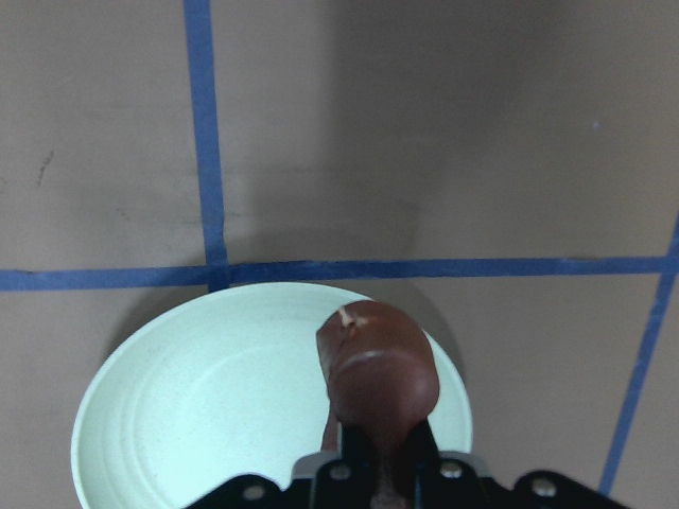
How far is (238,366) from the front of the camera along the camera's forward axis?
252 mm

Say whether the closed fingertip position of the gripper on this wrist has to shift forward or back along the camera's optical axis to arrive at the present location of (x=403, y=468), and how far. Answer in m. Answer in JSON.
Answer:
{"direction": "back", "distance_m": 0.026}

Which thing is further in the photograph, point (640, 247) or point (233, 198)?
point (640, 247)

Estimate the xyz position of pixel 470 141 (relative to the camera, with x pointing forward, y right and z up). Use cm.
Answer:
(23.1, 6.0, 5.4)

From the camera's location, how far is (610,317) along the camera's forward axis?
0.27 meters

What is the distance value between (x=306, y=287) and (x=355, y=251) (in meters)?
0.04

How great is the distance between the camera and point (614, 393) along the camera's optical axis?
294mm

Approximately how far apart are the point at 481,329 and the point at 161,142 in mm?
186

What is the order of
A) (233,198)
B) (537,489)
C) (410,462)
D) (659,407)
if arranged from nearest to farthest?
(537,489) < (410,462) < (233,198) < (659,407)

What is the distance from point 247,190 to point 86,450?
14.8 centimetres

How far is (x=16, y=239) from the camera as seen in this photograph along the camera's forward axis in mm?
222

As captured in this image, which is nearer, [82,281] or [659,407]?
[82,281]

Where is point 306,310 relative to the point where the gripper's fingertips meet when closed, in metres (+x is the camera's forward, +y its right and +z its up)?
(0.080, -0.030, 0.031)

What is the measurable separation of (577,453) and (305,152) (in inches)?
9.88

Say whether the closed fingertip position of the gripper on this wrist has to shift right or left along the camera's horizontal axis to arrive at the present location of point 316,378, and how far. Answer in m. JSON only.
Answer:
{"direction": "left", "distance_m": 0.026}

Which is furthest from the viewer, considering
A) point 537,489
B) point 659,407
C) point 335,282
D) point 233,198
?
point 659,407

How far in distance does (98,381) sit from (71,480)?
0.306 feet

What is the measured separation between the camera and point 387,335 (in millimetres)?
137

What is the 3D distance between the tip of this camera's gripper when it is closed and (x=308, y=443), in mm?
129

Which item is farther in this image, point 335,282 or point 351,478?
point 335,282

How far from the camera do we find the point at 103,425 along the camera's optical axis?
24.2 cm

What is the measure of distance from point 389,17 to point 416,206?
84 millimetres

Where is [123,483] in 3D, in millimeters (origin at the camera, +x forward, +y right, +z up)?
(259, -115, -120)

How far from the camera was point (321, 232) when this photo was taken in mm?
238

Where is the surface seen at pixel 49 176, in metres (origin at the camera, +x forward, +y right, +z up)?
(0.214, -0.128, 0.035)

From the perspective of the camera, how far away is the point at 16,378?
0.24 meters

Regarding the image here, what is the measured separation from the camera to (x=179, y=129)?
21.4cm
